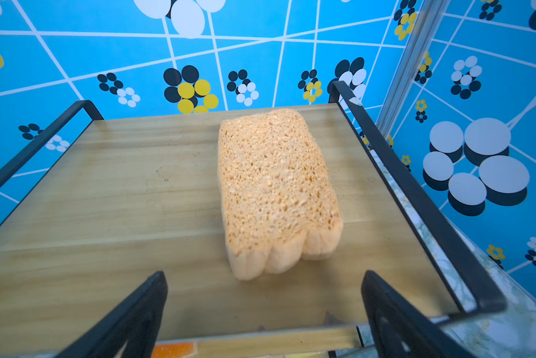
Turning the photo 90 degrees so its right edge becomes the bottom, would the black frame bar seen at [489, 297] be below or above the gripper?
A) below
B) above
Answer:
A
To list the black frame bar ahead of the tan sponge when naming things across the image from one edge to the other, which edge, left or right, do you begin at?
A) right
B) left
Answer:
A
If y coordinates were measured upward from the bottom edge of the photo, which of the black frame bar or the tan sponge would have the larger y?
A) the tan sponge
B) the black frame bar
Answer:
A
